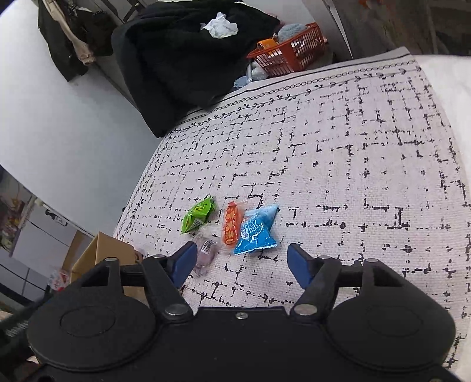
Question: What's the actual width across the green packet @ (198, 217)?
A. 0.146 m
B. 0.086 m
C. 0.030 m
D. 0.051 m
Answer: C.

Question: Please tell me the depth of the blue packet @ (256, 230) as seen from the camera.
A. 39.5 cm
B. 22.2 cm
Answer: B.

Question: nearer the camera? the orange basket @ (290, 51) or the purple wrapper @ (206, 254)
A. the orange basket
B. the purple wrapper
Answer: B.

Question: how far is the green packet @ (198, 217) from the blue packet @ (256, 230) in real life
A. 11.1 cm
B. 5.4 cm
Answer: A.

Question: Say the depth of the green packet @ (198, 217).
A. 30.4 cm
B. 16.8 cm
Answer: A.

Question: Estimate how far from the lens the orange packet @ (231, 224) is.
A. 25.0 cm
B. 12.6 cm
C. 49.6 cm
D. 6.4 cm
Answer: A.

